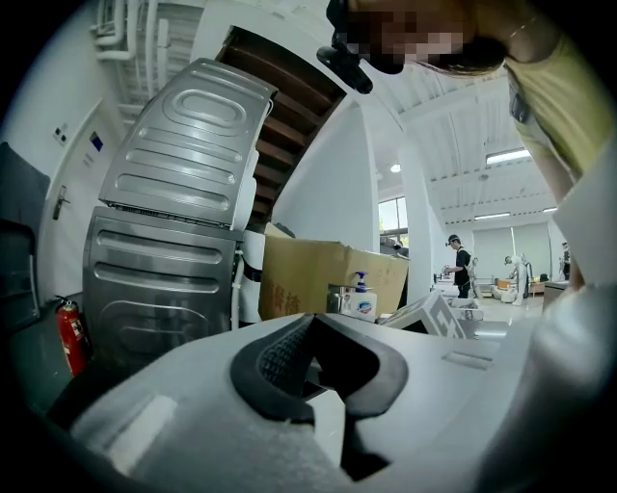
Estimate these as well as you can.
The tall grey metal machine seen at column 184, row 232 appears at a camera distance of 350 millimeters.
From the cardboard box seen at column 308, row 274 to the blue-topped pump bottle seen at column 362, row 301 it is 169 millimeters.
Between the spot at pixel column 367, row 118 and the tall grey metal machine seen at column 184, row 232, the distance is 1699 millimeters.
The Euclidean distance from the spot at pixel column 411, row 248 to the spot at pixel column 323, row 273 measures 1450 millimeters.
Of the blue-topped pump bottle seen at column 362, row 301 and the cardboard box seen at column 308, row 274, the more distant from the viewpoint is the cardboard box.
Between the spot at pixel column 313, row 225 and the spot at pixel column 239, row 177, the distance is 973 millimeters.
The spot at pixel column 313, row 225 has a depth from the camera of 1392 millimeters.
